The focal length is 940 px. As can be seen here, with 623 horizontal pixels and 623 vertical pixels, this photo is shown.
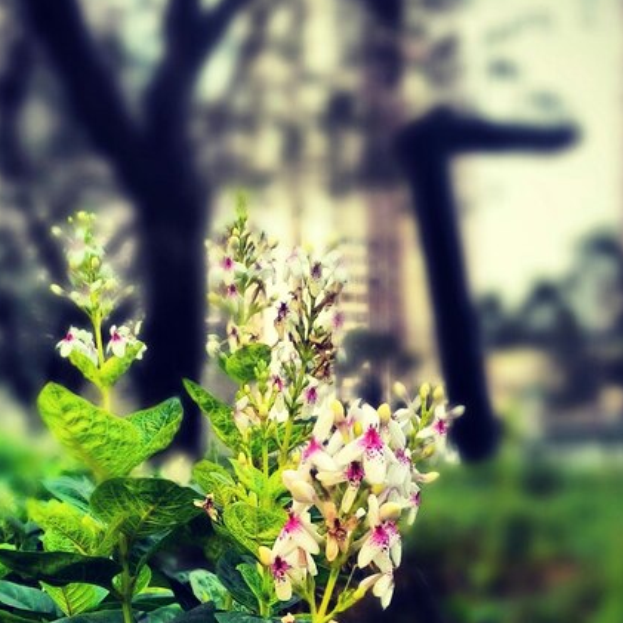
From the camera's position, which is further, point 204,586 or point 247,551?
point 204,586

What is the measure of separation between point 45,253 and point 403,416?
13.2 feet

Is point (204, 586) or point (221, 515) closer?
point (221, 515)

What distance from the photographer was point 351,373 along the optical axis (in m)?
1.27

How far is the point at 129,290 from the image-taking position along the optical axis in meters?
0.99

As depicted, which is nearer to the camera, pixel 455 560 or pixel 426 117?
pixel 455 560

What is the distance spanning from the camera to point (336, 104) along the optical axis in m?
5.69

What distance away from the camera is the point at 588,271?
523 centimetres

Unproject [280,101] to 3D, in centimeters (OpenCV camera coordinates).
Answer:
(-19, -125, 568)

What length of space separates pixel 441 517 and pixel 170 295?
173cm

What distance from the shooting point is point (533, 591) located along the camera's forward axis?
3876 millimetres

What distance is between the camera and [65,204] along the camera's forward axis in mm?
5418

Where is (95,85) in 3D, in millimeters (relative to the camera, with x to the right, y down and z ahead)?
(-1095, -1145, 4783)

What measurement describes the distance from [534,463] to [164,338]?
1945mm

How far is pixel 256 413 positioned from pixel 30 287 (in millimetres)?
4785

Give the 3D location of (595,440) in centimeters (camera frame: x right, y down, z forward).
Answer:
(152, 69, 500)

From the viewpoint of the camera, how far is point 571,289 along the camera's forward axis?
517cm

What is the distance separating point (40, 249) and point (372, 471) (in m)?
4.31

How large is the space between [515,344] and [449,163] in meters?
1.16

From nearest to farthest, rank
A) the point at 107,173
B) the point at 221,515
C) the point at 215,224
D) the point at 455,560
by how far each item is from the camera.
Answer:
the point at 221,515, the point at 215,224, the point at 455,560, the point at 107,173

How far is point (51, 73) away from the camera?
5376 mm

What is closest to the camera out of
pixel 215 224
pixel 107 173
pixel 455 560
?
pixel 215 224

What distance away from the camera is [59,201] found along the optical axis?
17.8 ft
